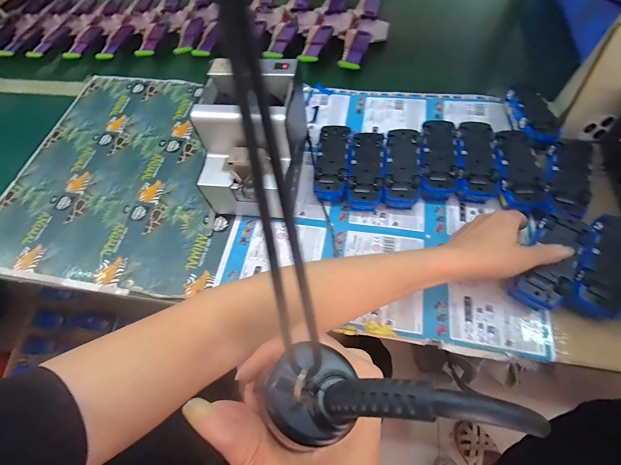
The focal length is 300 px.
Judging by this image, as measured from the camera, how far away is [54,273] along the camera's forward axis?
46.8 cm

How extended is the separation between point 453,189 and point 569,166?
0.167 m

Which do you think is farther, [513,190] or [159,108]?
[159,108]

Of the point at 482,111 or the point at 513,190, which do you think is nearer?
the point at 513,190

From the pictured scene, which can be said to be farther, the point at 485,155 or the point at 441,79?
the point at 441,79

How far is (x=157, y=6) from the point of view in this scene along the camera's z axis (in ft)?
2.540

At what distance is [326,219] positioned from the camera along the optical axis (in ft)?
1.529

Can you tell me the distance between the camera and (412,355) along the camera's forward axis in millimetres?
1018

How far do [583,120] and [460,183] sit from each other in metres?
0.234

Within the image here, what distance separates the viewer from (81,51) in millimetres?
713

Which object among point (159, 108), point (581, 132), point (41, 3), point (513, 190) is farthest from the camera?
point (41, 3)

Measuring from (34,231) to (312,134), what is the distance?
496 mm

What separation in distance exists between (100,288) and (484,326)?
526 mm

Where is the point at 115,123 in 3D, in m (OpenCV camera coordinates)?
(-0.389, -0.218, 0.609)

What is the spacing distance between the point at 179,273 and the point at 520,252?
44.0cm

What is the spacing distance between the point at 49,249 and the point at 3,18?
77.5cm

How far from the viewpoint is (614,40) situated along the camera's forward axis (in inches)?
15.67

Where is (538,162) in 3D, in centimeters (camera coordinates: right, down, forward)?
(32.6, -10.0, 43.6)

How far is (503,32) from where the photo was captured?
2.631 feet

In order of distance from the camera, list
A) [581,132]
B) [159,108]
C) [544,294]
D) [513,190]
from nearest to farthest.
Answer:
[544,294] → [513,190] → [581,132] → [159,108]

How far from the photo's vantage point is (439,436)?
966mm

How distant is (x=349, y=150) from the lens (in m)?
0.476

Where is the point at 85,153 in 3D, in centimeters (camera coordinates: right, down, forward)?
(-42.8, -15.0, 57.9)
